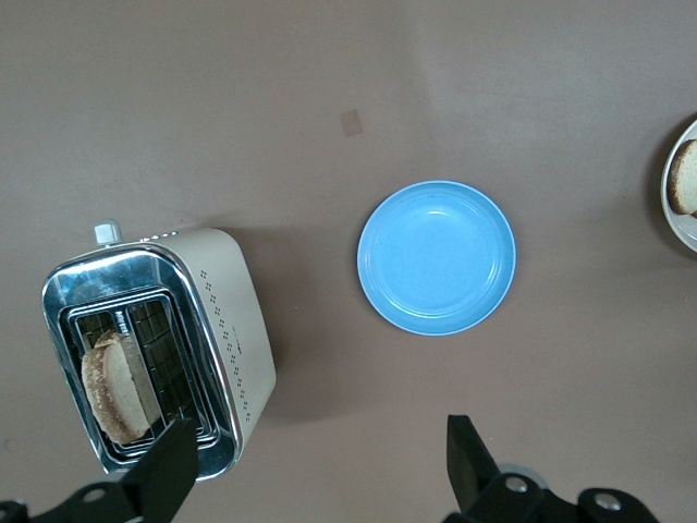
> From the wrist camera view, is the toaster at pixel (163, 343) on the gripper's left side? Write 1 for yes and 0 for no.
1
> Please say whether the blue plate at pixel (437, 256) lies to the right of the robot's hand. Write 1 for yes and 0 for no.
1
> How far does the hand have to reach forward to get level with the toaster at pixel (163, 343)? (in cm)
That'd be 26.1 cm.
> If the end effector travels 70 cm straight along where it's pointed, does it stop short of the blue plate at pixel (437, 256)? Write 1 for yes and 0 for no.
0
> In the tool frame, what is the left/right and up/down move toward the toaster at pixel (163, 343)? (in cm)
The sideways and vertical offset from the gripper's axis to the toaster at pixel (163, 343) is 18.2 cm left and 4.0 cm down.
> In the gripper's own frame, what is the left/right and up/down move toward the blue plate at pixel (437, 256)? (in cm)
Move the gripper 12.0 cm right and 4.0 cm up.
